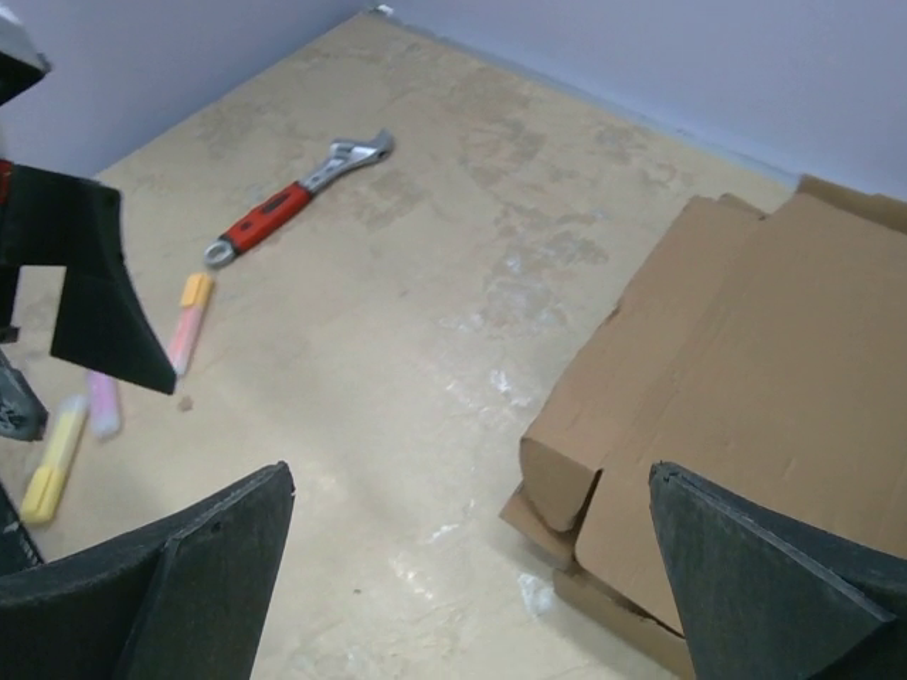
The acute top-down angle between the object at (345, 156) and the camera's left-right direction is 42 degrees.
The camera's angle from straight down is 37 degrees.
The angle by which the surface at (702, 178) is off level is 0 degrees.
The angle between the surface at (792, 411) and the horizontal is 3 degrees.
